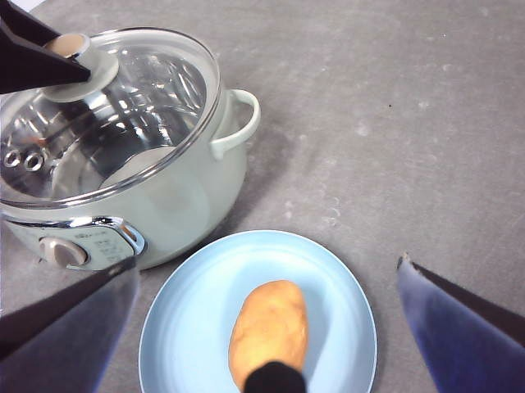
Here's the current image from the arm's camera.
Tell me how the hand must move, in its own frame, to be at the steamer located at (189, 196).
left: 69 millimeters, down: 47 millimeters, forward: 188 millimeters

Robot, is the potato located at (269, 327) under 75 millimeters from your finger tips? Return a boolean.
false

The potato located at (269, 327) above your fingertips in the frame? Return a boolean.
false

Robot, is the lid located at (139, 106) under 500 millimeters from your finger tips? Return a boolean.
true

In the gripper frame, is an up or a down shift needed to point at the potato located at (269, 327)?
down

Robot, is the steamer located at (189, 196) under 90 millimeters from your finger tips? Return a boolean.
false

